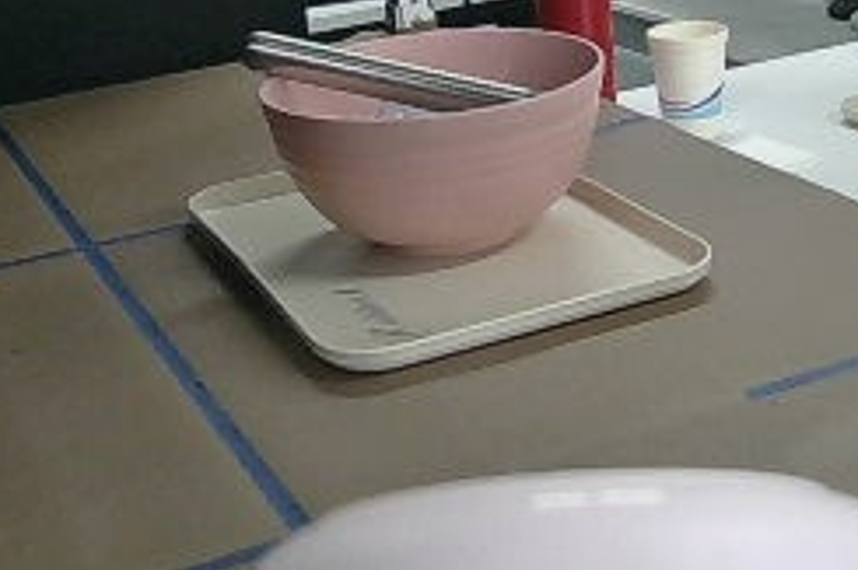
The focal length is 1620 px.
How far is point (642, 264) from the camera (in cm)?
87.1
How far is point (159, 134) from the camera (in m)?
1.227
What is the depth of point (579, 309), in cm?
81.1
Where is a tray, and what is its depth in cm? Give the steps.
Pixel: (369, 309)
Endpoints: (241, 269), (696, 279)
Apparent span = √((696 − 241)² + (279 − 269)²) = 455 px
True span ≈ 24.7 cm
Depth = focal length × true span / apparent span = 1620 × 24.7 / 455 = 87.9 cm
